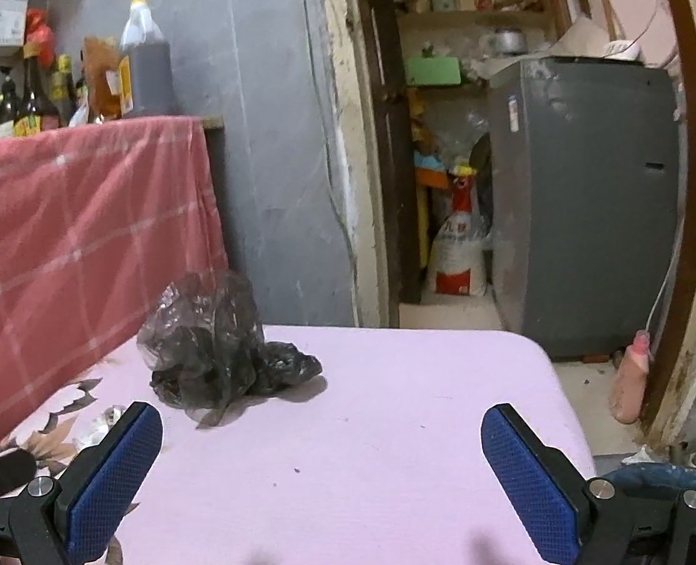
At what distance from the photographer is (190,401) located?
0.256 m

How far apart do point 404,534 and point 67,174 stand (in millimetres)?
431

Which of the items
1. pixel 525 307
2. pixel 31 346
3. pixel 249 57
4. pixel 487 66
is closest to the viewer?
pixel 31 346

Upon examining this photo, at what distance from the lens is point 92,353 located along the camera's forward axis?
35.3 cm

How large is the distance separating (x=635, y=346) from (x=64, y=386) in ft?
3.476

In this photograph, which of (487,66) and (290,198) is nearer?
(290,198)

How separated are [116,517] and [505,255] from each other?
4.107 feet

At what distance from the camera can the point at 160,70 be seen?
468 millimetres

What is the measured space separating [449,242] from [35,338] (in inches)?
55.27

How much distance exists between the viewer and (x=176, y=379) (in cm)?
27.9

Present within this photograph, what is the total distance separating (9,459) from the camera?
114 mm

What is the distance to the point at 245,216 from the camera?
2.183ft

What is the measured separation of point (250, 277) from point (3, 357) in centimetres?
49.3

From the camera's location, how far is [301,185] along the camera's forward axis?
0.625 m

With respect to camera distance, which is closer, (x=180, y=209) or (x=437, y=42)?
(x=180, y=209)

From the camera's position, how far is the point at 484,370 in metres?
0.291

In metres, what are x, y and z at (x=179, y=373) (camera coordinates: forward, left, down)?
(0.266, 0.127, 0.069)

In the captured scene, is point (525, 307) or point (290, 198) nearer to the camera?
point (290, 198)

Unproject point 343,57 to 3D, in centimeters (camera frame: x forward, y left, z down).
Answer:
(53.5, 0.0, -35.7)

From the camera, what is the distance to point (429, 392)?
27.5 centimetres

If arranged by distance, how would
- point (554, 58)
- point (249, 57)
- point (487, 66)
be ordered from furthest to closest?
1. point (487, 66)
2. point (554, 58)
3. point (249, 57)

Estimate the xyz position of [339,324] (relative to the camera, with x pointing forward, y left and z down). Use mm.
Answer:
(706, 15, 78)

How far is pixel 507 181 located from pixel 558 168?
0.261 metres
